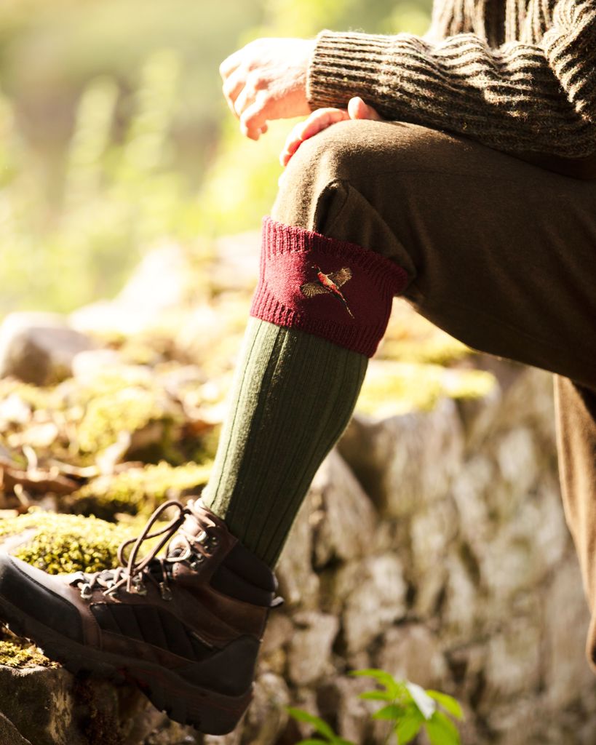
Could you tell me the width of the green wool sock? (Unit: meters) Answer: About 0.1 meters.
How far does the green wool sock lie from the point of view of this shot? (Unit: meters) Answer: About 1.3 meters.
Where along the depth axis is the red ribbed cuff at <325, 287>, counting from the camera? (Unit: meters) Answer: About 1.3 meters.
